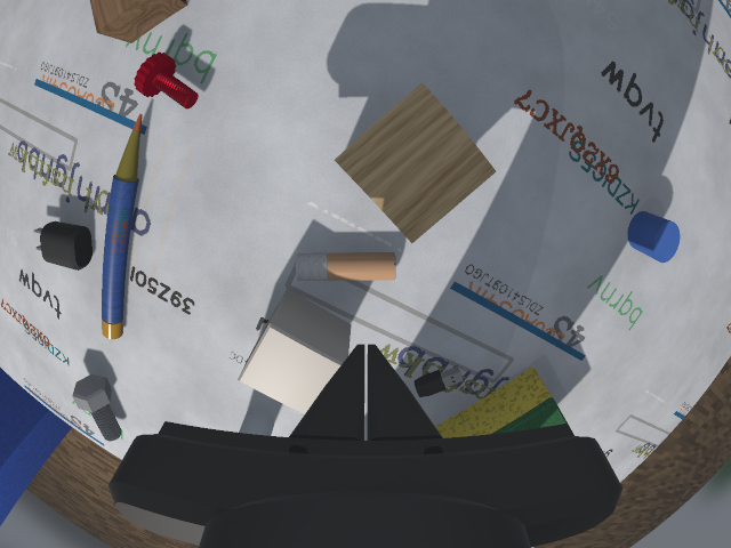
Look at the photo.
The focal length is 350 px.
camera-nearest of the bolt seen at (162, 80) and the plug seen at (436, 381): The bolt.
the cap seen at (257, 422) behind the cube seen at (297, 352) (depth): 2.2 in.
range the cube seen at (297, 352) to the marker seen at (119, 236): 4.9 in.
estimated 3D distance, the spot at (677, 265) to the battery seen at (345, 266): 9.5 in.
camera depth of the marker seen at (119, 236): 6.5 in.
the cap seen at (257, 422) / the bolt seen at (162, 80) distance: 8.4 in.
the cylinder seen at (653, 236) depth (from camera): 5.9 in.
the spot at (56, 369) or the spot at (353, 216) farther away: The spot at (56, 369).
